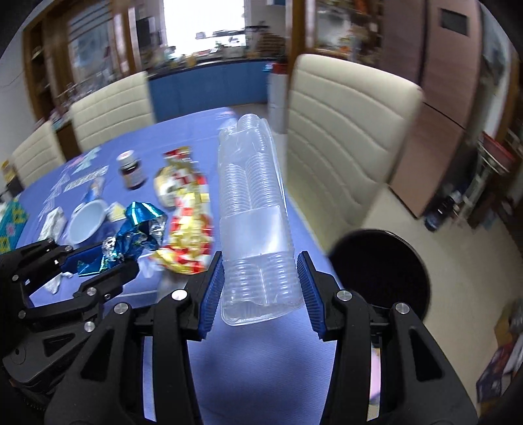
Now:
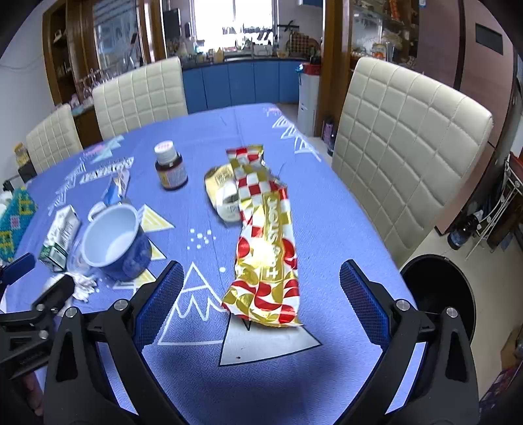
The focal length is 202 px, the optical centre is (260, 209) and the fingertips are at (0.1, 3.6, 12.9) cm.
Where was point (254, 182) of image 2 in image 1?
[184, 175]
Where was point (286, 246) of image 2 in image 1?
[204, 219]
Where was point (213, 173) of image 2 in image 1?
[162, 171]
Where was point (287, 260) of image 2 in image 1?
[205, 230]
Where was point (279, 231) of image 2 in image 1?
[201, 209]
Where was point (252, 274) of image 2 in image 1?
[181, 242]
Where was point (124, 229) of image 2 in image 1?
[95, 219]
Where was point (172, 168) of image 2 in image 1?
[132, 171]
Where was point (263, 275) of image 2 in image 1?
[189, 242]
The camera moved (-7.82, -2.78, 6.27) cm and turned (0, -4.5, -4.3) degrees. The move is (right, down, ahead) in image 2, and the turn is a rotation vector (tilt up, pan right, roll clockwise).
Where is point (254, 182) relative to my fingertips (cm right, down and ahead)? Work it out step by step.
In image 1: (184, 175)
Lens distortion: too large to triangulate
Depth by eye ≈ 22.3 cm
Right of the camera = (x − centre x) × depth ÷ focal length = (254 − 260) × 22.3 ÷ 202 = -0.7 cm
Down from the camera = (y − centre y) × depth ÷ focal length = (182 − 209) × 22.3 ÷ 202 = -3.0 cm
Offset = (right, down, depth) − fingertips = (-0.7, -3.0, 22.3) − (0.1, 3.6, 12.9) = (-0.8, -6.6, 9.4) cm
Between the fingers? no
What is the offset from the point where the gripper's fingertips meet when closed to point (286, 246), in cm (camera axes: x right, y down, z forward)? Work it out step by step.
In image 1: (204, 219)
Lens distortion: small
With the camera's turn undone = (204, 219) rotated by (0, 4.5, 4.3) degrees = (220, 215)
Shift in x = 220 − 286 = -66 px
Pixels from centre = 220 − 260 = -40 px
Depth = (focal length × move right − pixels from centre × move ahead) ÷ shift = (202 × (-7.82) − (-40) × 6.27) ÷ (-66) = (-1579.64 − (-250.8)) ÷ (-66) = -1328.84 ÷ (-66) = 20.1 cm
Right of the camera = (x − centre x) × depth ÷ focal length = (286 − 260) × 20.1 ÷ 202 = 2.6 cm
Down from the camera = (y − centre y) × depth ÷ focal length = (246 − 209) × 20.1 ÷ 202 = 3.7 cm
Offset = (right, down, depth) − fingertips = (2.6, 3.7, 20.1) − (0.1, 3.6, 12.9) = (2.5, 0.1, 7.2) cm
Between the fingers? no
